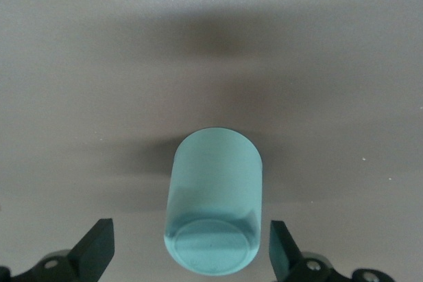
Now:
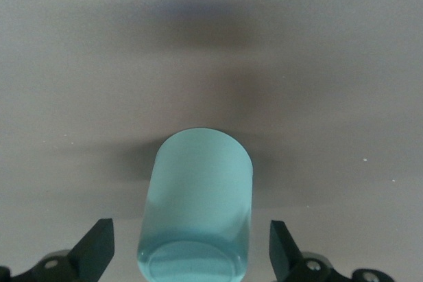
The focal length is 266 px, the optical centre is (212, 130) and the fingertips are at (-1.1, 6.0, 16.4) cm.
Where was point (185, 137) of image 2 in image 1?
[202, 136]
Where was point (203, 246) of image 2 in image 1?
[223, 224]
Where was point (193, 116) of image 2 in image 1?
[209, 117]
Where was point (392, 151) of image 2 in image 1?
[388, 152]
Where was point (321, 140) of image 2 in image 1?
[323, 140]
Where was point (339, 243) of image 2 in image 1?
[341, 240]
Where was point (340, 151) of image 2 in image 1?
[341, 150]
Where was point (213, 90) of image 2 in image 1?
[227, 94]
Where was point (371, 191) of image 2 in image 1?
[370, 188]
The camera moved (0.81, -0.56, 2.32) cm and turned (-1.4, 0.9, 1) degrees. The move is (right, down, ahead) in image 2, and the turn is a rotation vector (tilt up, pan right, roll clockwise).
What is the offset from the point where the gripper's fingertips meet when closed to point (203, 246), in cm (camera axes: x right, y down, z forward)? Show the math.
Match in image 1: (223, 224)
Lens distortion: small
With the camera's turn undone = (223, 224) rotated by (1.4, -0.9, -1) degrees = (220, 217)
Parallax in y = 217 − 246 = -29 px
Pixels from centre = 217 − 130 = 87 px
Depth = (focal length × move down − pixels from centre × move ahead) ÷ parallax = (266 × (-0.56) − 87 × 2.32) ÷ (-29) = (-148.96 − 201.84) ÷ (-29) = -350.8 ÷ (-29) = 12.1 cm
Right of the camera = (x − centre x) × depth ÷ focal length = (203 − 212) × 12.1 ÷ 266 = -0.4 cm
Down from the camera = (y − centre y) × depth ÷ focal length = (246 − 130) × 12.1 ÷ 266 = 5.3 cm
From the fingertips = (right, down, depth) − fingertips = (-0.4, 5.3, 12.1) − (-1.1, 6.0, 16.4) = (0.7, -0.7, -4.3) cm
If I closed now, would that point be between the fingertips? maybe
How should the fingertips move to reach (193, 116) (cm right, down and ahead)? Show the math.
Match in image 1: (209, 117)
Lens distortion: small
With the camera's turn undone = (209, 117) rotated by (1.4, -0.9, -1) degrees = (205, 111)
Parallax in x = 205 − 193 = 12 px
Pixels from centre = 205 − 212 = -7 px
Depth = (focal length × move right − pixels from centre × move ahead) ÷ parallax = (266 × 0.81 − (-7) × 2.32) ÷ 12 = (215.46 − (-16.24)) ÷ 12 = 231.7 ÷ 12 = 19.3 cm
Right of the camera = (x − centre x) × depth ÷ focal length = (193 − 212) × 19.3 ÷ 266 = -1.4 cm
Down from the camera = (y − centre y) × depth ÷ focal length = (116 − 130) × 19.3 ÷ 266 = -1.0 cm
From the fingertips = (right, down, depth) − fingertips = (-1.4, -1.0, 19.3) − (-1.1, 6.0, 16.4) = (-0.3, -7.0, 2.9) cm
If I closed now, would that point be between the fingertips? no
